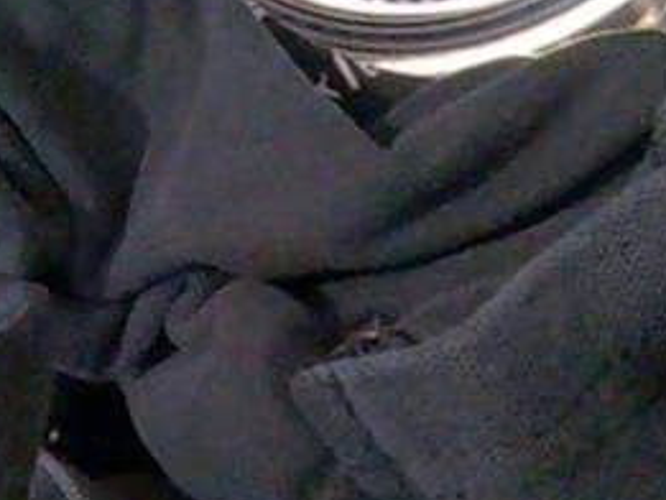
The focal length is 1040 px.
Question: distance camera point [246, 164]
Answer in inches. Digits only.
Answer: 6.9

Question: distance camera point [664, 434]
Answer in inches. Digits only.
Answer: 4.3

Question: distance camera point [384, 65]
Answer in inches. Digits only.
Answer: 24.2

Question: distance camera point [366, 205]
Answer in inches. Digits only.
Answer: 6.4

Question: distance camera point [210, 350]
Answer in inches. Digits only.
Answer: 6.3

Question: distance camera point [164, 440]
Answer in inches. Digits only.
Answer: 6.2

